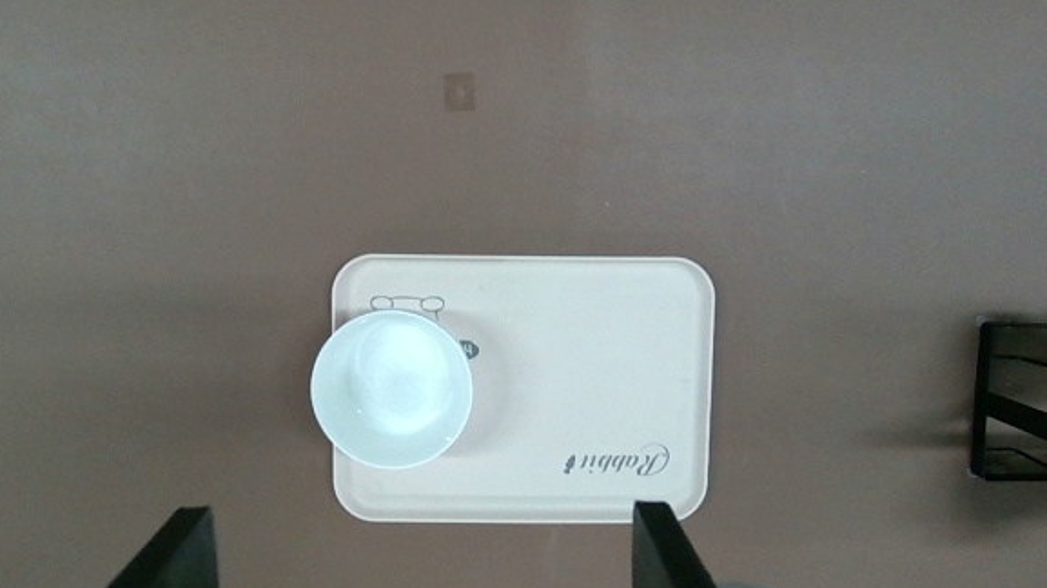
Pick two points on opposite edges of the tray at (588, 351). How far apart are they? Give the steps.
Physical size ≈ 22.0 cm
Opposite edges: (523, 256), (523, 521)
Size in pixels = 521 − 256 = 265 px
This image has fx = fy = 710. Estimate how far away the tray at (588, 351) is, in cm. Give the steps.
Depth = focal length × physical size ÷ size in pixels = 710 × 22.0 ÷ 265 = 58.9 cm
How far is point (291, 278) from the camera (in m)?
0.569
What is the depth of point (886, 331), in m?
0.574
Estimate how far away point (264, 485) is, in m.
0.583
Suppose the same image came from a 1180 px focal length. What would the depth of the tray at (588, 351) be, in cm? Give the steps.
Depth = focal length × physical size ÷ size in pixels = 1180 × 22.0 ÷ 265 = 98.0 cm
